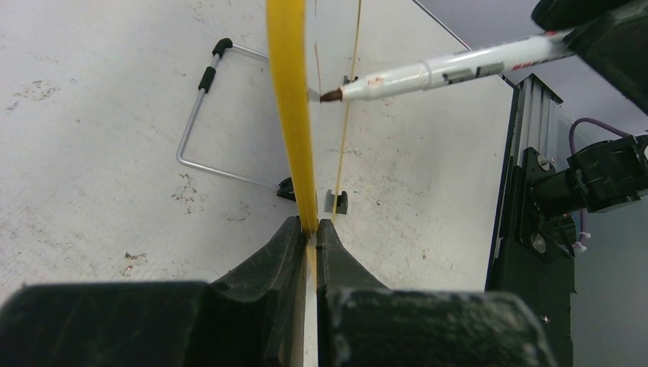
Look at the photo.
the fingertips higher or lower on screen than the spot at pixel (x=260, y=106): lower
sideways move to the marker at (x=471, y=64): right 52 millimetres
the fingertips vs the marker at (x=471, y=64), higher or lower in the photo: lower
